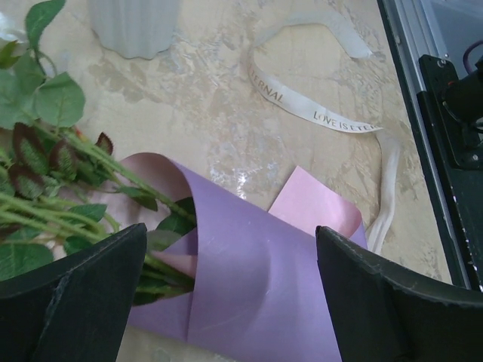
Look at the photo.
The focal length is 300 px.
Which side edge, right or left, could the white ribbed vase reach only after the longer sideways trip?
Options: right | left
right
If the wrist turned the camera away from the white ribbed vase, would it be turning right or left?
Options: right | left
right
